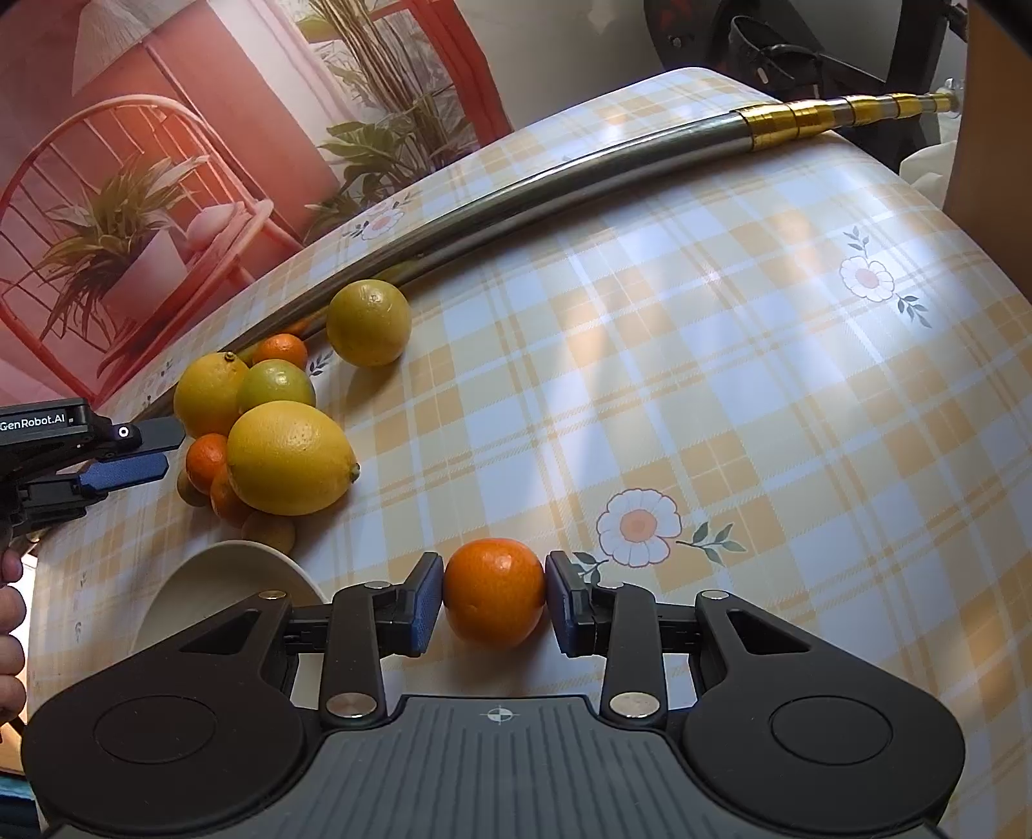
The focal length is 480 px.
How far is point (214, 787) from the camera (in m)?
0.04
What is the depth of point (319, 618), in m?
0.09
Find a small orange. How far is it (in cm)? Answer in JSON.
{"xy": [492, 578], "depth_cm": 13.0}
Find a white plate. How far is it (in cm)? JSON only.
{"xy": [217, 578], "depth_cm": 21.9}
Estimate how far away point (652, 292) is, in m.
0.21
